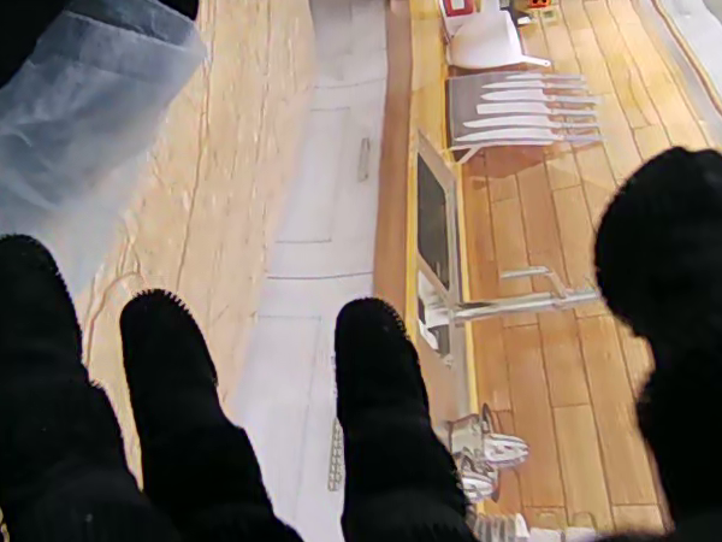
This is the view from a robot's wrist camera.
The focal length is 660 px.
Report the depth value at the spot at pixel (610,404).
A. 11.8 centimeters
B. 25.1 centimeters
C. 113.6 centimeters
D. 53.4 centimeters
D. 53.4 centimeters
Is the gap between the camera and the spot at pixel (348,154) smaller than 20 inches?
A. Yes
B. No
B. No
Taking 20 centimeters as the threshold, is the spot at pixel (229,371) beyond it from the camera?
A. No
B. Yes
B. Yes
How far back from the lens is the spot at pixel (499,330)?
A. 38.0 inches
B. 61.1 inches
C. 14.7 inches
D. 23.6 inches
D. 23.6 inches
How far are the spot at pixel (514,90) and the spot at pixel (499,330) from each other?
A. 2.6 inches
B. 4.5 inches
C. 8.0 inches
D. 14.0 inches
D. 14.0 inches
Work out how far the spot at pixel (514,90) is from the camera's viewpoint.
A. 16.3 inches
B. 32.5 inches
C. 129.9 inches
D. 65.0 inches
B. 32.5 inches
